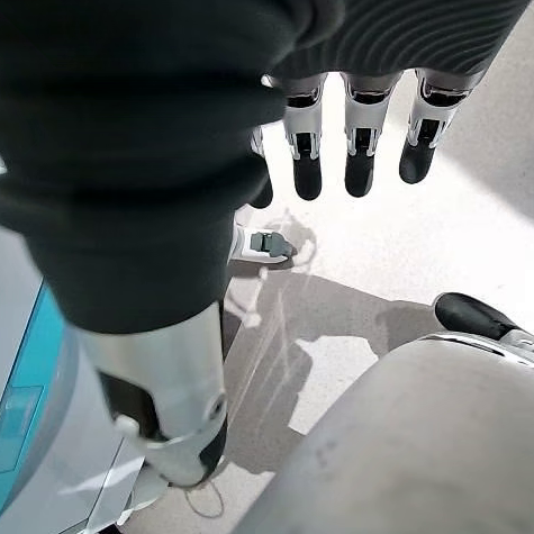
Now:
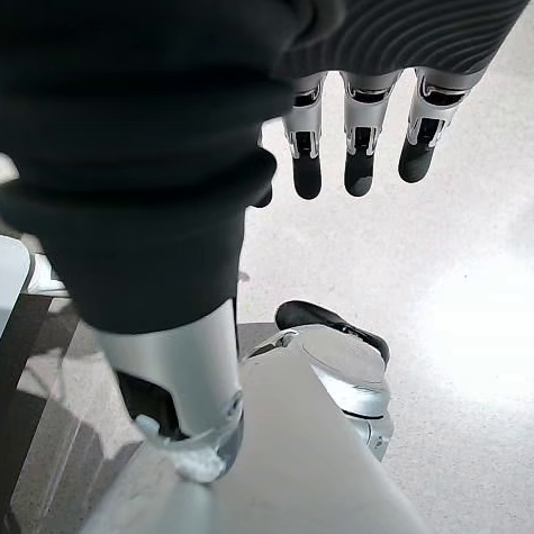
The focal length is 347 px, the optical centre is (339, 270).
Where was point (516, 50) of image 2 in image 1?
out of view
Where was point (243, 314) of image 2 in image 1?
[400, 296]
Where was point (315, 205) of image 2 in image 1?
[489, 192]
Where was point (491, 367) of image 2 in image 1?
out of view
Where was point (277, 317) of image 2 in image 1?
[434, 305]
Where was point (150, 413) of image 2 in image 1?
on the gripper
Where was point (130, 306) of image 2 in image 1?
on the gripper
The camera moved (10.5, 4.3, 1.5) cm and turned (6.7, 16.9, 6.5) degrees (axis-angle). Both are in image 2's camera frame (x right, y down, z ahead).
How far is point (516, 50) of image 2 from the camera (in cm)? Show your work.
In image 1: out of view, so can't triangulate
Depth by eye: about 66.7 cm
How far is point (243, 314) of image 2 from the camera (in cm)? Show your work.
In image 1: (400, 296)
Lens distortion: small
Without the rotation = (400, 296) rotated by (-6.7, -16.9, -6.5) degrees = (302, 336)
Shift in x = 302 - 243 = 59 px
Pixels from centre = 302 - 339 = -37 px
Depth = (focal length * move right - pixels from centre * move ahead) / shift = (347 * 10.5 - (-37) * 1.5) / 59 = (3643.5 - (-55.5)) / 59 = 3699 / 59 = 62.7 cm
